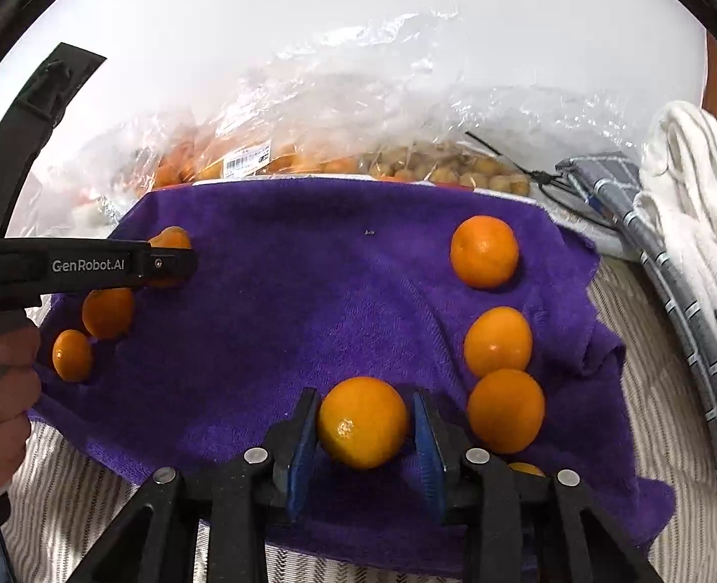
The picture puts the surface at (606,435) at a depth of 3.2 inches.
Comparing the surface at (484,180) with the surface at (564,329), the object at greater depth is the surface at (484,180).
The surface at (382,493) lies at roughly 3.9 inches from the camera.
The surface at (362,362) has a depth from the camera of 5.6 inches.
Between the surface at (340,511) and the surface at (336,217), the one lying at greater depth is the surface at (336,217).
